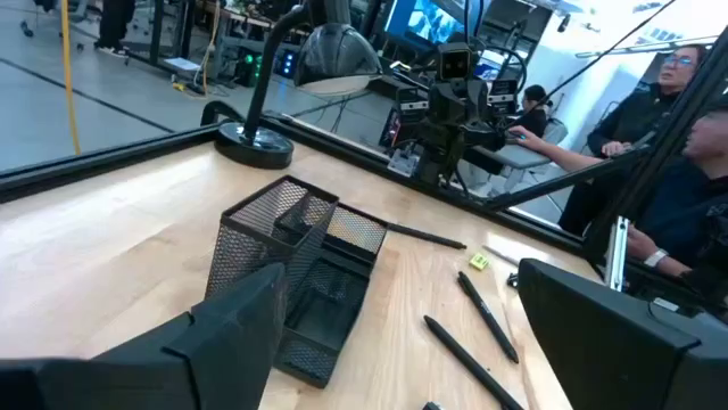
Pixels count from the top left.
(1) To push the black pen seen at x=463, y=279 away from the black desk lamp seen at x=339, y=66, which side of the black pen seen at x=463, y=279 does my hand go on, right or left, from the camera's view?
Solution: left
(2) Which way would a fan aimed from the black pen seen at x=463, y=279 at the black desk lamp seen at x=339, y=66 push the air, right or left as seen by the camera?
Solution: left
(3) Suppose the picture is drawn on a screen starting at its top row. Which shows up first, the black desk lamp seen at x=339, y=66 or the black pen seen at x=463, y=279?
Solution: the black desk lamp
